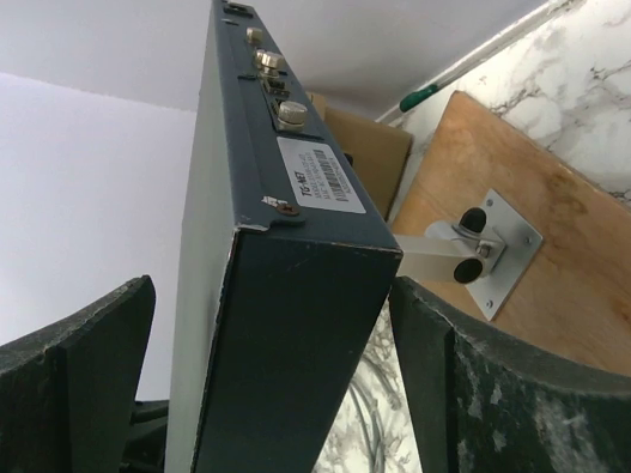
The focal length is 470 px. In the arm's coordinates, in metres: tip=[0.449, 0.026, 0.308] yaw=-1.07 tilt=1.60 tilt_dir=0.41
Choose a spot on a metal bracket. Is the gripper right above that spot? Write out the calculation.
Metal bracket: at (491, 291)
Going straight down, the gripper lands at: (270, 285)
Gap right in the picture ≈ -0.176 m, ignoring height (the point only appears right of the landing spot because of the viewpoint)
Gap up in the picture ≈ 0.189 m
Picture right, in the arm's axes = (cos(yaw), sin(yaw)) = (cos(-1.07), sin(-1.07)) = (0.480, -0.877)
Picture up, in the arm's axes = (-sin(yaw), cos(yaw)) = (0.877, 0.480)
Move = gap right * picture right + gap up * picture up = -0.176 * (0.480, -0.877) + 0.189 * (0.877, 0.480) = (0.081, 0.245) m
Target = tip + move = (0.449, 0.026) + (0.081, 0.245) = (0.530, 0.271) m
Length of the move = sqrt(0.081^2 + 0.245^2) = 0.258 m
Lined up (within 0.02 m)? 0.258 >= 0.02, so no
